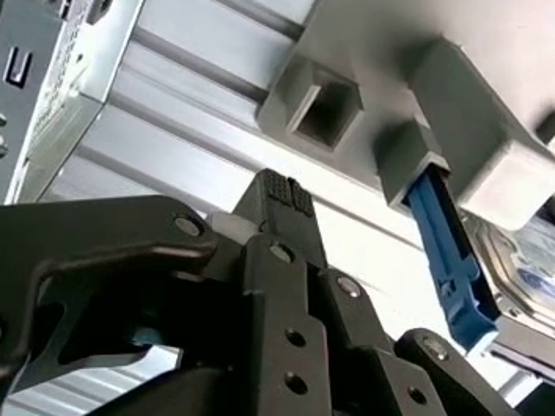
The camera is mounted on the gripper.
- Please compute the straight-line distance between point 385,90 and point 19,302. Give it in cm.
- Just about 29.6 cm.
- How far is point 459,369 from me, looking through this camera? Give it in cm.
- About 11.7 cm from the camera.
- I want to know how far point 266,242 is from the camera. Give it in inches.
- The camera is 4.9 in from point 266,242.
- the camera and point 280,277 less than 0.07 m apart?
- no
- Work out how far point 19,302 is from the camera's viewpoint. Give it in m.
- Roughly 0.076 m from the viewpoint.
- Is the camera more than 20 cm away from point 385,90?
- yes
